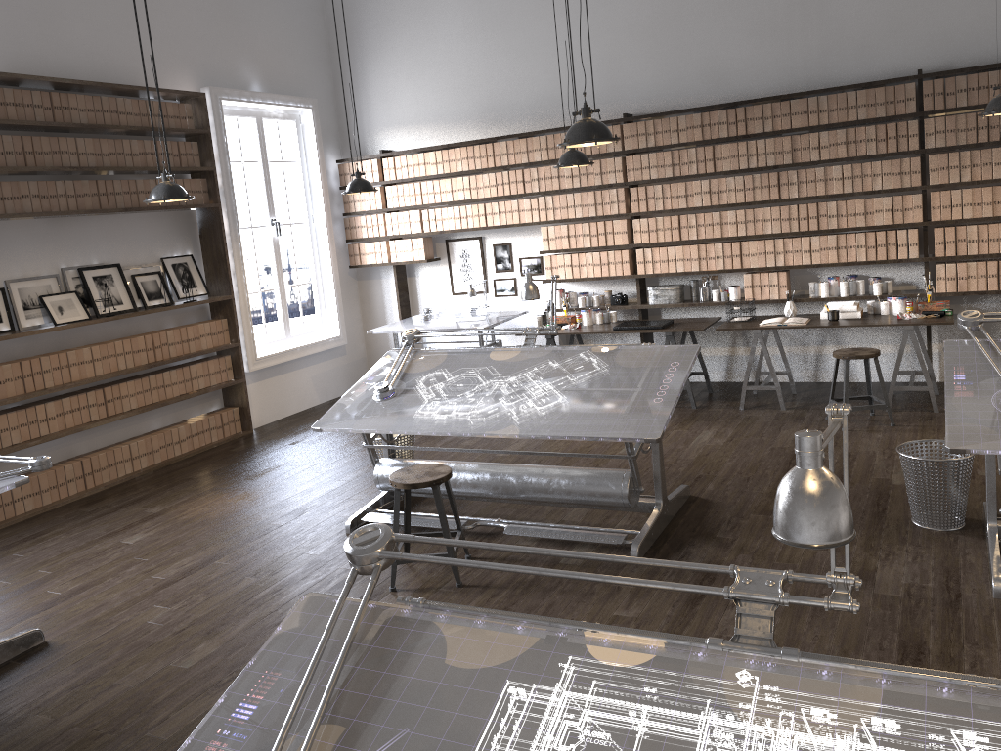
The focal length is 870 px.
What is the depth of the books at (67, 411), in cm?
636.5
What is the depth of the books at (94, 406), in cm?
655.2
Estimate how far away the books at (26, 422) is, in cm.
606.6
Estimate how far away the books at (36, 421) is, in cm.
612.6
